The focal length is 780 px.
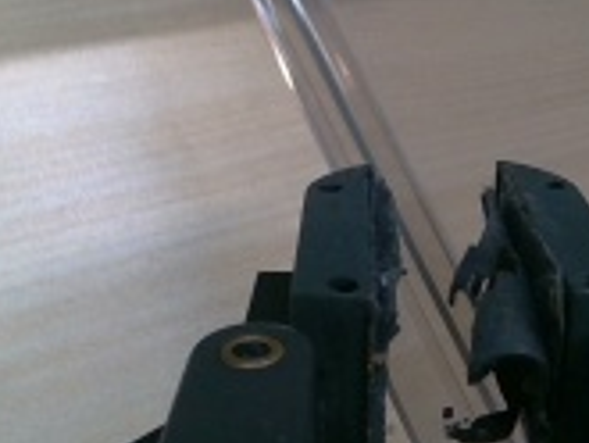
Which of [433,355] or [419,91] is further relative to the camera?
[419,91]

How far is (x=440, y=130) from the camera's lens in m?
0.16

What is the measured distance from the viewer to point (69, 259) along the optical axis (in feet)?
0.43

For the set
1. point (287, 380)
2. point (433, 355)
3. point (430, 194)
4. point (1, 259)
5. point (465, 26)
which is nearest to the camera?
point (287, 380)

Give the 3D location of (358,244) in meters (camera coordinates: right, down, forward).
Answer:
(0.007, 0.003, 0.085)

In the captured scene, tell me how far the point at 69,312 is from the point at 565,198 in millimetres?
80

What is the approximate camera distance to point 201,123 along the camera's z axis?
0.488 ft

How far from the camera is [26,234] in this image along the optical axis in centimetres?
13.2

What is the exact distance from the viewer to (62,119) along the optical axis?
14.1cm

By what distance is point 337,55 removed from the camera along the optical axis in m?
0.16

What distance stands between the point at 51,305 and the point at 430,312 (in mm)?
61

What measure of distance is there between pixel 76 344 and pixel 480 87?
0.10 m

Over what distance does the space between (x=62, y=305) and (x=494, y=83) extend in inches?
4.11

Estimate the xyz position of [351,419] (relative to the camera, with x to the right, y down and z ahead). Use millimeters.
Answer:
(6, 20, 78)

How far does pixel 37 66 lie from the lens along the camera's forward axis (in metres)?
0.14

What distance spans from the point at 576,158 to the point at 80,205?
10.8 cm

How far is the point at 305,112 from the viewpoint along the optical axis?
6.15 inches

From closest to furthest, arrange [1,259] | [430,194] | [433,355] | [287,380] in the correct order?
[287,380], [433,355], [1,259], [430,194]

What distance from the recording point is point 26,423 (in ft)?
0.40

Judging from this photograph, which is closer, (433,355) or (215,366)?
(215,366)

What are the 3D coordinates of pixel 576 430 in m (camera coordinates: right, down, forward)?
(0.029, 0.021, 0.076)

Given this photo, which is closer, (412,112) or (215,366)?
(215,366)
